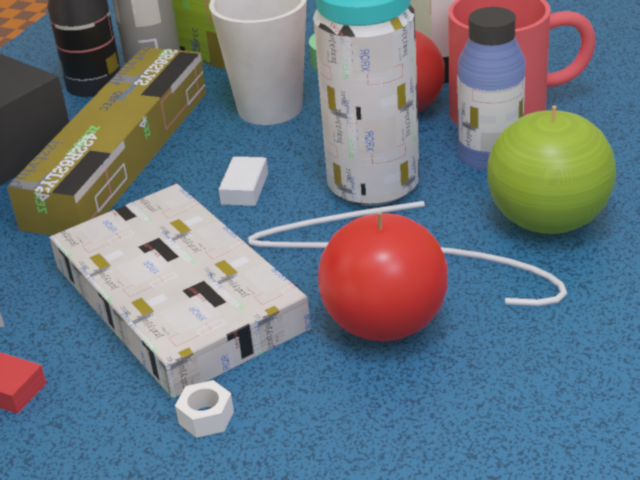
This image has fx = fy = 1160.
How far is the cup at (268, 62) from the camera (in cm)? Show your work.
Real size ≈ 5.6 cm
Edges: (225, 62), (303, 62)
Size in the image = 303 − 225 = 78 px
Distance from the camera = focal length × real size ÷ size in the image = 1160 × 5.6 ÷ 78 = 83.3 cm
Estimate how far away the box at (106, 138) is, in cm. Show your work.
Real size ≈ 6.1 cm
Edges: (79, 112), (140, 171)
Size in the image = √((140 − 79)² + (171 − 112)²) = 85 px
Distance from the camera = focal length × real size ÷ size in the image = 1160 × 6.1 ÷ 85 = 83.2 cm
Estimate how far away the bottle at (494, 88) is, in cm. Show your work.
Real size ≈ 4.3 cm
Edges: (458, 88), (524, 88)
Size in the image = 524 − 458 = 66 px
Distance from the camera = focal length × real size ÷ size in the image = 1160 × 4.3 ÷ 66 = 75.6 cm
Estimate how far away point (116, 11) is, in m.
0.898
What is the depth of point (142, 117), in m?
0.809
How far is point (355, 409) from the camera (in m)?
0.613
